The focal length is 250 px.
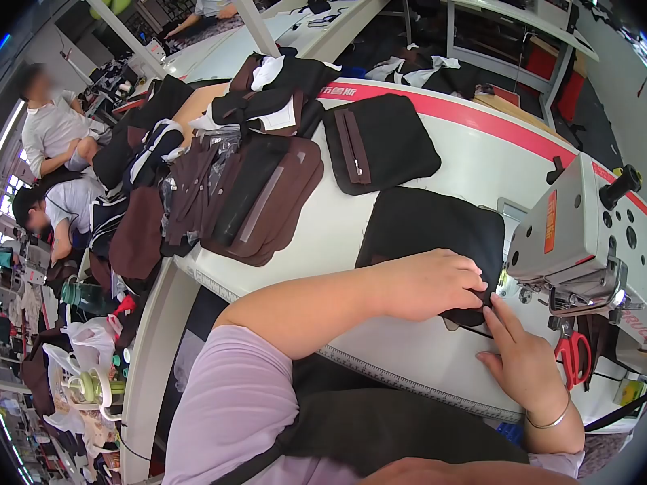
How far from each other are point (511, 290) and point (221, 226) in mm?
484

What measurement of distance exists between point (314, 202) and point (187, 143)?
0.45 metres

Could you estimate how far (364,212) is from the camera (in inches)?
14.68

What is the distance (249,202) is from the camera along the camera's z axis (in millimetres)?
418

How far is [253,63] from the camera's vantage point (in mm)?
448

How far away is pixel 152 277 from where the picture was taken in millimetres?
437

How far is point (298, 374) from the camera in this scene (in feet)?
1.45

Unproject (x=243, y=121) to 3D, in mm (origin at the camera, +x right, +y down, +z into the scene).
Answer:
(-158, -240, 433)

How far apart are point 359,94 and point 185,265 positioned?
503 mm

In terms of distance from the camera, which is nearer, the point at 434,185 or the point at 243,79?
the point at 434,185

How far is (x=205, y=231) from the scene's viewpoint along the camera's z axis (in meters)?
0.42

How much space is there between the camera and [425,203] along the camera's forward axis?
1.141 ft

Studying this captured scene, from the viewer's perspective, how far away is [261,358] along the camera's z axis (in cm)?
25.2

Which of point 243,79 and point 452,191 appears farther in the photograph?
point 243,79

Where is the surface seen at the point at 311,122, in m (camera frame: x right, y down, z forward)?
(-0.022, -0.228, 0.435)

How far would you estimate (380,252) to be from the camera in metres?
0.35

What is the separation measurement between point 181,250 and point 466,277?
472 millimetres

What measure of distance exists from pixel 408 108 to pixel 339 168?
0.19 meters

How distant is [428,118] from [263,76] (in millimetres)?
351

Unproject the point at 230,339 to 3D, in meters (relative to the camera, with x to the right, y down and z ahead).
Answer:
(-0.107, 0.111, 0.257)
